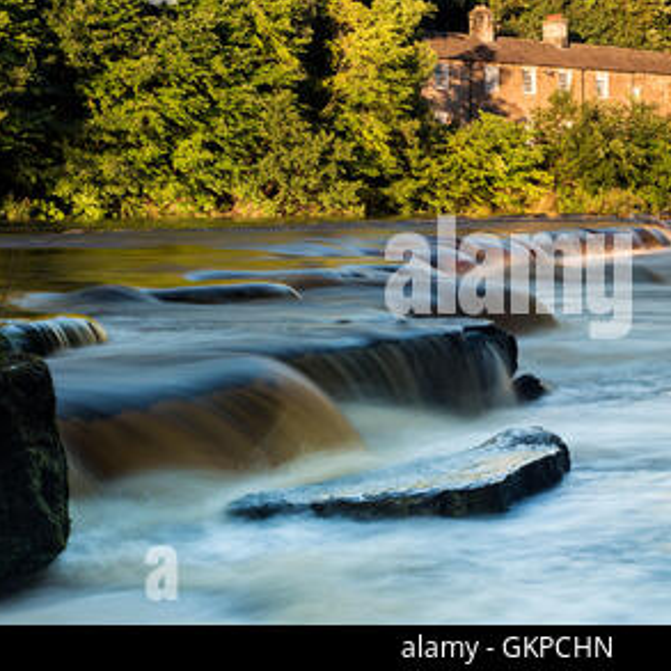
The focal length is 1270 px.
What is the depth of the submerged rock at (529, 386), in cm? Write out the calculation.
Edges: (513, 388), (547, 388)
Physical size ≈ 29.3 cm
Apparent size = 547 - 513 = 34 px
Distance = focal length * physical size / apparent size = 1270 * 29.3 / 34 = 1094.4 cm
